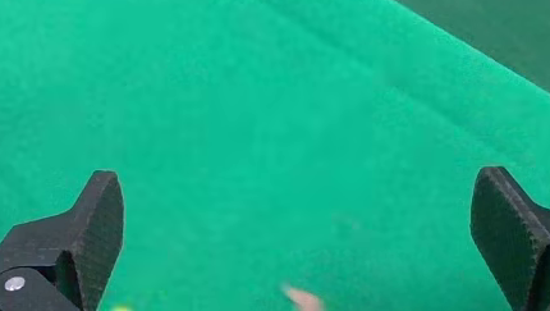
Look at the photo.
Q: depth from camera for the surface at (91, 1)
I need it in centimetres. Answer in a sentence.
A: The surface at (91, 1) is at a depth of 67 cm.
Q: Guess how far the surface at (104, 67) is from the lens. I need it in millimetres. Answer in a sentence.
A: Seen from the camera, the surface at (104, 67) lies at a depth of 620 mm.
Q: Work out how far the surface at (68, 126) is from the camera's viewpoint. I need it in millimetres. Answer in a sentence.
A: The range from the camera to the surface at (68, 126) is 596 mm.
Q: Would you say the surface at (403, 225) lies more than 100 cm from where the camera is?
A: No
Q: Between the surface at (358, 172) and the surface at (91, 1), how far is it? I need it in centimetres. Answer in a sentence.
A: The surface at (91, 1) and the surface at (358, 172) sit about 40 cm from each other.
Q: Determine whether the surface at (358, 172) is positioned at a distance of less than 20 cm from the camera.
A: No
